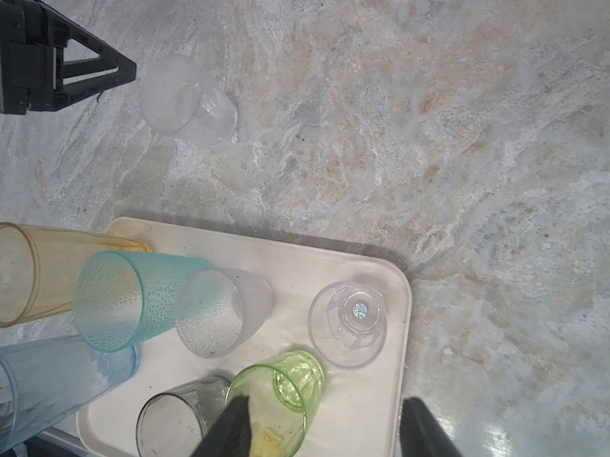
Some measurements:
Prompt: Horizontal alignment with the pale blue tumbler at x=18, y=388 requires moving which way, left or right?
Response: From what I can see, left.

Prompt: whats the distance gripper tips -> the tall amber tumbler at x=28, y=260
Response: 323 mm.

Prompt: After going 200 mm forward, am I still short of the pale blue tumbler at x=18, y=388?
Response: no

